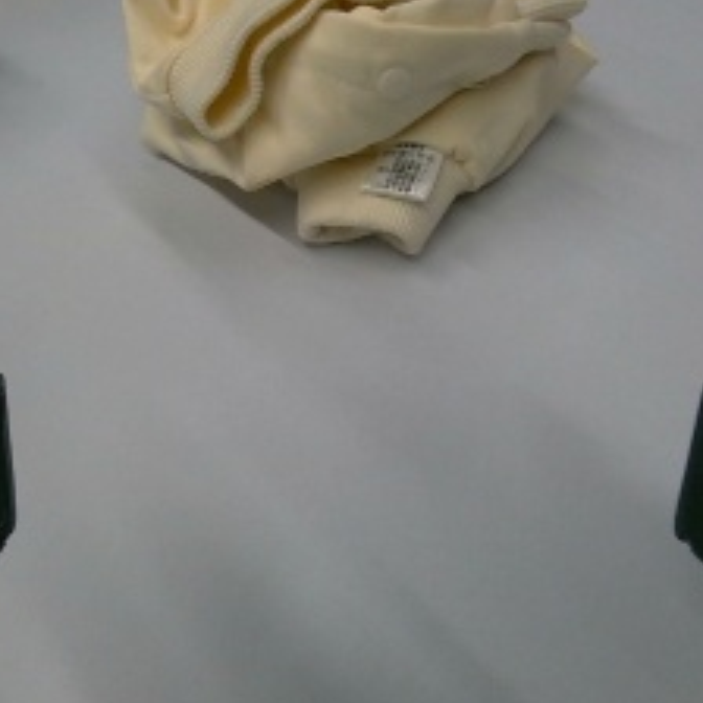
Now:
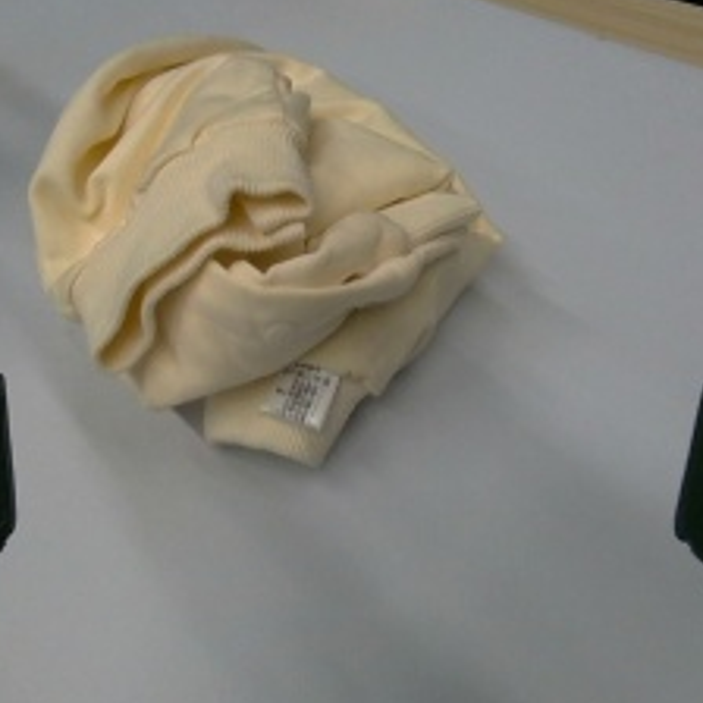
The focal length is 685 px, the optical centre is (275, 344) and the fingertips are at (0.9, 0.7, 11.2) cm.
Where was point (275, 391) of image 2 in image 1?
[377, 169]
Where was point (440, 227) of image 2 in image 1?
[548, 8]
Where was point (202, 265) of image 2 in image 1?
[316, 13]
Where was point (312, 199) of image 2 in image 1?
out of view
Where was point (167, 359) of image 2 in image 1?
[269, 129]
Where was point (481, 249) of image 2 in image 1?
[578, 63]
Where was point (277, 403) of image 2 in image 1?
[379, 179]
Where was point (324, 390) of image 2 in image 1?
[429, 167]
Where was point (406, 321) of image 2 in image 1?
[508, 111]
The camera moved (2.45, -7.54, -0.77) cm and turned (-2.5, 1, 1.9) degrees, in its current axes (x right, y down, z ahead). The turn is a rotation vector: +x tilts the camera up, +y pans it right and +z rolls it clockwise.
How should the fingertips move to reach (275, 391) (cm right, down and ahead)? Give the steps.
Same point in image 1: (377, 169)
Lens distortion: small
Without the rotation = (377, 169) rotated by (2.5, -1, -1.9) degrees = (360, 134)
Shift in y = 134 − 391 = -257 px
Pixels from centre = 134 − 344 = -210 px
Depth = (focal length × move down − pixels from centre × move ahead) / shift = (685 × (-7.54) − (-210) × (-0.77)) / (-257) = (-5164.9 − 161.7) / (-257) = -5326.6 / (-257) = 20.7 cm
Right of the camera = (x − centre x) × depth / focal length = (275 − 275) × 20.7 / 685 = 0.0 cm
Down from the camera = (y − centre y) × depth / focal length = (391 − 344) × 20.7 / 685 = 1.4 cm
From the fingertips = (right, down, depth) − fingertips = (0.0, 1.4, 20.7) − (0.9, 0.7, 11.2) = (-0.9, 0.7, 9.5) cm
Between the fingers? no
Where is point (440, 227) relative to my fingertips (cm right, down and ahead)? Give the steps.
Same point in image 1: (548, 8)
Lens distortion: small
Without the rotation = (548, 8) rotated by (2.5, -1, -1.9) degrees = (528, -36)
Shift in y = -36 − 227 = -263 px
Pixels from centre = -36 − 344 = -380 px
Depth = (focal length × move down − pixels from centre × move ahead) / shift = (685 × (-7.54) − (-380) × (-0.77)) / (-263) = (-5164.9 − 292.6) / (-263) = -5457.5 / (-263) = 20.8 cm
Right of the camera = (x − centre x) × depth / focal length = (440 − 275) × 20.8 / 685 = 5.0 cm
Down from the camera = (y − centre y) × depth / focal length = (227 − 344) × 20.8 / 685 = -3.6 cm
From the fingertips = (right, down, depth) − fingertips = (5.0, -3.6, 20.8) − (0.9, 0.7, 11.2) = (4.1, -4.3, 9.6) cm
Between the fingers? no
